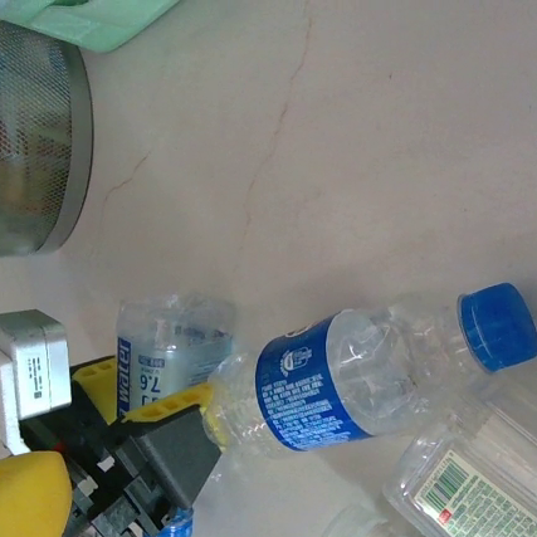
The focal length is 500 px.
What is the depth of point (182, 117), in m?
0.321
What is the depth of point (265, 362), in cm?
22.3
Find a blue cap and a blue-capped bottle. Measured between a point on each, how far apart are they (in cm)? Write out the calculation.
Blue cap: pixel (497, 321), depth ≈ 17.5 cm
Blue-capped bottle: pixel (362, 374), depth ≈ 19.2 cm
Offset across the image ≈ 5.1 cm
Depth offset = 19.2 - 17.5 = 1.7 cm
Total distance = sqrt(offset across the image^2 + depth offset^2) = sqrt(5.1^2 + 1.7^2) = 5.4 cm
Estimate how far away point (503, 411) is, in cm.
17.8
